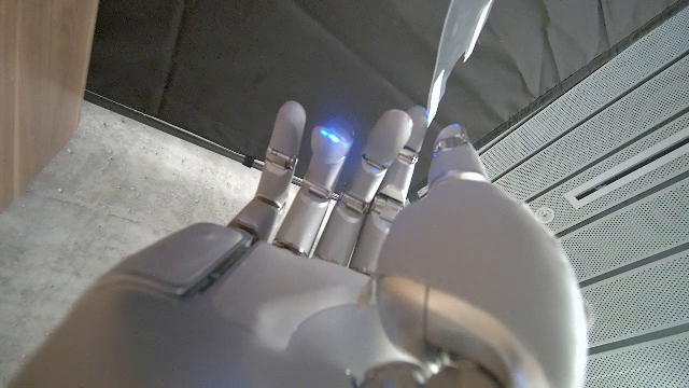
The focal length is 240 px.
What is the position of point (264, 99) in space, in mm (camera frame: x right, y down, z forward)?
(-191, -216, 543)

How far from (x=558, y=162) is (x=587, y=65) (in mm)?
748

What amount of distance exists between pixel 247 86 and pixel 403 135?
52.0 cm

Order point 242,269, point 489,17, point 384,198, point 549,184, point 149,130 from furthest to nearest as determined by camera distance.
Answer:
point 549,184
point 149,130
point 489,17
point 384,198
point 242,269

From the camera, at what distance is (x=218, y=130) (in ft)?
1.94

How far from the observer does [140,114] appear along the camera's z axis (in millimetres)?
528

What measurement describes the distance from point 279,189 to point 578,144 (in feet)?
5.03

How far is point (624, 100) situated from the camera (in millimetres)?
1061

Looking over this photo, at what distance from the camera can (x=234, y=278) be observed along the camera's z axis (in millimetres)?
65

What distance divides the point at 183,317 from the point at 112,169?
658 mm

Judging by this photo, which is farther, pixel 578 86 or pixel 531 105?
pixel 578 86

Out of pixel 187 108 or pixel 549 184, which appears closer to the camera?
pixel 187 108

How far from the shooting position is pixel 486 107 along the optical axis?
63.7 cm

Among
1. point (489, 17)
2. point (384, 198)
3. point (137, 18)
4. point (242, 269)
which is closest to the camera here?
point (242, 269)

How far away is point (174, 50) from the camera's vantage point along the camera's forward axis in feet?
1.47

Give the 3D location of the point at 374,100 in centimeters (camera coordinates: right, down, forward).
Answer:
(6.2, -22.7, 57.8)

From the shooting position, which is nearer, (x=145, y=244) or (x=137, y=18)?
(x=137, y=18)

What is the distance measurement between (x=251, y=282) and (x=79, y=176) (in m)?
0.64

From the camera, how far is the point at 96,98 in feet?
1.60

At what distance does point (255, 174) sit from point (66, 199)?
0.42 metres

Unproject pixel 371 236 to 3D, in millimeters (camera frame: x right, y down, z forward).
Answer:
(11, 15, 114)

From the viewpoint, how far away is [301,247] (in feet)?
0.34

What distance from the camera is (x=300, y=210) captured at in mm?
109
